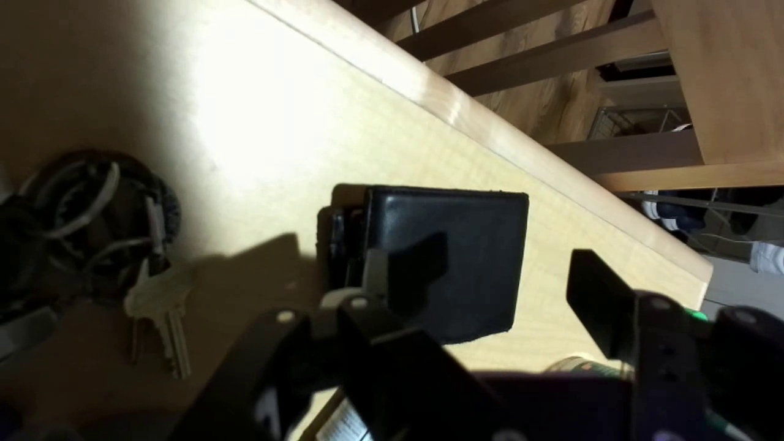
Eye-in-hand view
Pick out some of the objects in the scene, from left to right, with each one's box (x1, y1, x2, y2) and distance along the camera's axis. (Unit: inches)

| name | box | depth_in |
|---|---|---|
| silver key | [124, 260, 193, 379] | 6.7 |
| black leather wallet | [330, 186, 529, 344] | 8.5 |
| wooden chair | [344, 0, 784, 191] | 9.6 |
| wire basket | [588, 106, 691, 140] | 60.3 |

